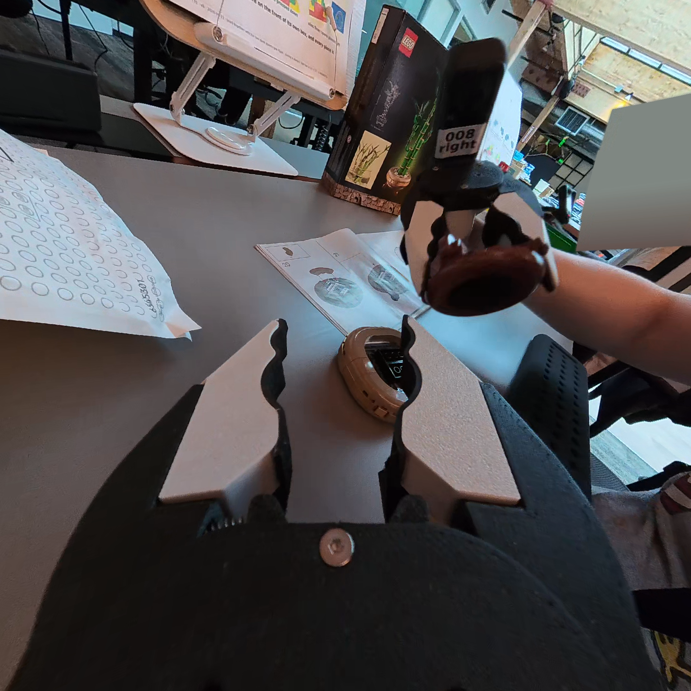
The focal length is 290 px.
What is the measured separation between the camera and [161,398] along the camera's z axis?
0.177 m

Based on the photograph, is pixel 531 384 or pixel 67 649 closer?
pixel 67 649

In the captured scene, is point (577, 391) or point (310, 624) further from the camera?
point (577, 391)

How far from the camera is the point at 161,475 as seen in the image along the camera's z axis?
0.216ft

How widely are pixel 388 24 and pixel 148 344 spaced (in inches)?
21.98

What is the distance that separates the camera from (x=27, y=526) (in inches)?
4.74

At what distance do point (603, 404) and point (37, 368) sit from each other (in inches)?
56.18

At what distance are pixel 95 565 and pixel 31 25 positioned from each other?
13.024ft

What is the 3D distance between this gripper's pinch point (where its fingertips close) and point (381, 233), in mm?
444

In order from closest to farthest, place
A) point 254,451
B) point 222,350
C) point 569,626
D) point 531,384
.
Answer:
point 569,626
point 254,451
point 222,350
point 531,384

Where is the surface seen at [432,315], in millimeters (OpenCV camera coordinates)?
(124, -43, 414)

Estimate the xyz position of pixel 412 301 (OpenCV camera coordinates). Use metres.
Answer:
(0.093, -0.061, 0.401)

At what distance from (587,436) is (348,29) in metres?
0.664

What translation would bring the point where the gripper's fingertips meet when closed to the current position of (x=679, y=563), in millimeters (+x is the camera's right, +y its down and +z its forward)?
(258, 183, 71)

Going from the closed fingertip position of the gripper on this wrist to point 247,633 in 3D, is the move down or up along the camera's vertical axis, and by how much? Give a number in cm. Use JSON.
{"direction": "down", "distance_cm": 5.5}

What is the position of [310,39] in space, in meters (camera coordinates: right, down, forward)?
(-0.050, -0.430, 0.407)

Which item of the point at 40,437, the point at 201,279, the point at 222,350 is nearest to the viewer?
the point at 40,437

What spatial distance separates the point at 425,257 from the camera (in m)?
0.217

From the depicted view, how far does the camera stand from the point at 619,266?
660 millimetres

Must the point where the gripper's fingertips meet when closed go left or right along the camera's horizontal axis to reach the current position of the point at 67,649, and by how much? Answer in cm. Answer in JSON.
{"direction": "left", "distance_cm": 4.0}

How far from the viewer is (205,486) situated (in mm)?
64

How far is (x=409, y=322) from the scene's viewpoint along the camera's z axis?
126 mm

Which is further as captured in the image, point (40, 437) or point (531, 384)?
point (531, 384)

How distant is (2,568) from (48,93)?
414 millimetres

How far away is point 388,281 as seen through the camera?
0.405 metres

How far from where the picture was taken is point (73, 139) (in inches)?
12.35

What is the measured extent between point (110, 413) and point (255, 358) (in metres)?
0.118
